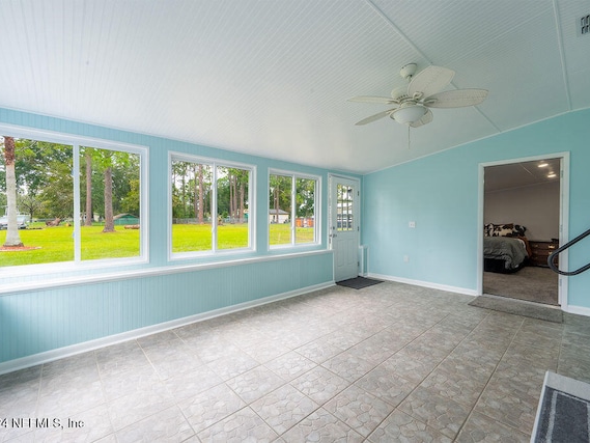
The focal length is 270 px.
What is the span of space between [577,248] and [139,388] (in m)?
5.38

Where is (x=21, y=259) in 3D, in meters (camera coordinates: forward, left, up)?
(2.62, 2.62, -0.37)

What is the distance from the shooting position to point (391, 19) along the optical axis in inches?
71.0

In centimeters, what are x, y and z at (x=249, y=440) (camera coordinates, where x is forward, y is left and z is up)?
(159, 27, -130)

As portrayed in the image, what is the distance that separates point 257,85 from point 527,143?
4185 mm

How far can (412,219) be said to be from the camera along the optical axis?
525 cm

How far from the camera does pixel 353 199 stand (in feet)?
19.3

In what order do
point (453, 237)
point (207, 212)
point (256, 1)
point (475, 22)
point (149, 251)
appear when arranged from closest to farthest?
point (256, 1) < point (475, 22) < point (149, 251) < point (207, 212) < point (453, 237)

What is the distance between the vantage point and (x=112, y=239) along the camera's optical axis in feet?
10.1

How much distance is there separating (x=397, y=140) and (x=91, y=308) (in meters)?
4.46

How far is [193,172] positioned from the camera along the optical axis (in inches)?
145

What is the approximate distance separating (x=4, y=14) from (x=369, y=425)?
320 centimetres

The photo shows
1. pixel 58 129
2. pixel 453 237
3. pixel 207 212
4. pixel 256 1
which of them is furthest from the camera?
pixel 453 237

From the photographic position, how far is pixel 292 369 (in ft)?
7.63

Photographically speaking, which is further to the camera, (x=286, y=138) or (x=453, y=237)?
(x=453, y=237)

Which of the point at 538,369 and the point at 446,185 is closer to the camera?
the point at 538,369

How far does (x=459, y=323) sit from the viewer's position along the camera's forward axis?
3.29 metres

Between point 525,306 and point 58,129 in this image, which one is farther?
point 525,306

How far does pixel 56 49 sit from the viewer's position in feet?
5.86

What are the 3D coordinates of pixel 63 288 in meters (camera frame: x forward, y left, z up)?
(2.58, 2.19, -0.64)

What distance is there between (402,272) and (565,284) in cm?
236

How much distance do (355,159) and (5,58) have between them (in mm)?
4244

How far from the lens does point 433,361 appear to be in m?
2.42
